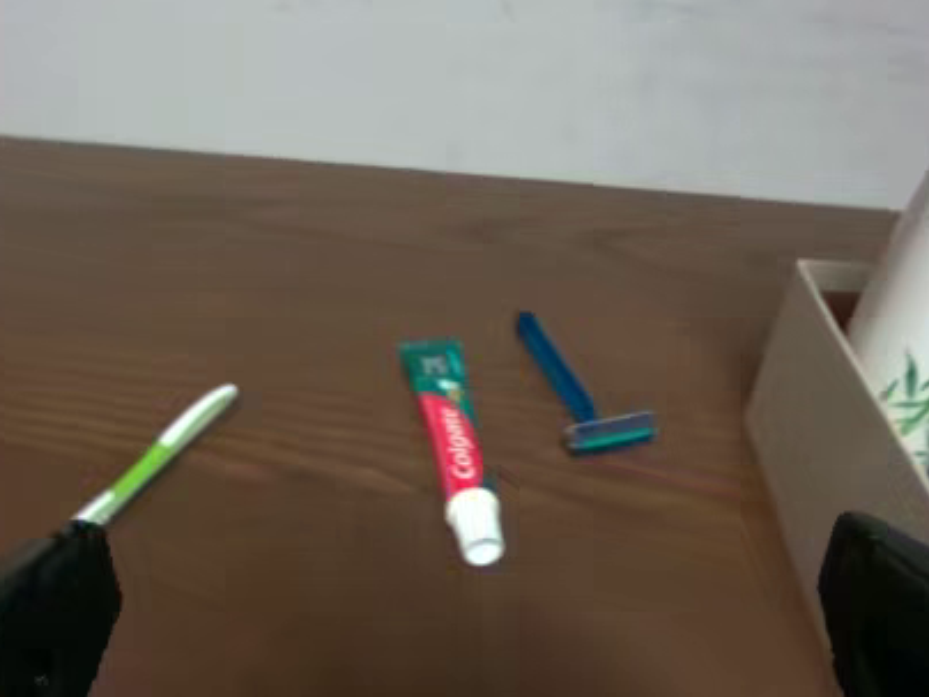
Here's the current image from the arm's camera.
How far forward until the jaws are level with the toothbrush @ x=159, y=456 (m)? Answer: 0.188 metres.
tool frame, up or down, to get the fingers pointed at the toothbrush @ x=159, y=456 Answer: Down.
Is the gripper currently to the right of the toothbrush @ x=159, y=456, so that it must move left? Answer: Yep.
